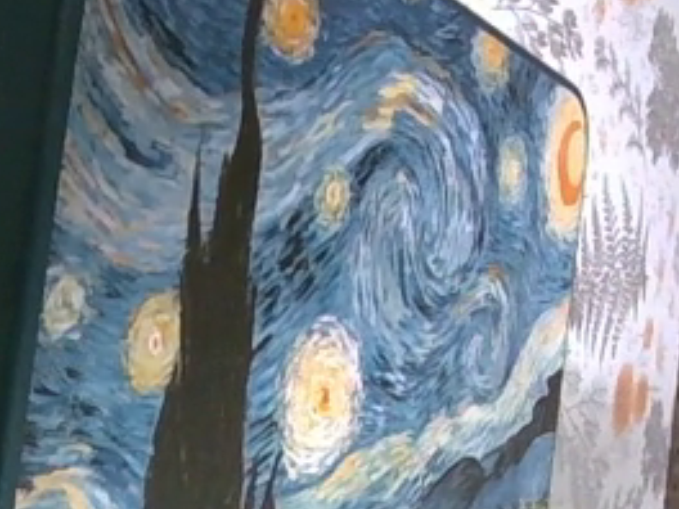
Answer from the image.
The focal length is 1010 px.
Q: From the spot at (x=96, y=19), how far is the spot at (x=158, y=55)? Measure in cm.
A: 1.0 cm
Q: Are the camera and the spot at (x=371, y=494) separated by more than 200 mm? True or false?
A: false
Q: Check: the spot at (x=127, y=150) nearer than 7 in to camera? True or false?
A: true
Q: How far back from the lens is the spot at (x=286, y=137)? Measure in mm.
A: 132 mm
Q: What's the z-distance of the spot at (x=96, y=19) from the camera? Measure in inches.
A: 3.9 in
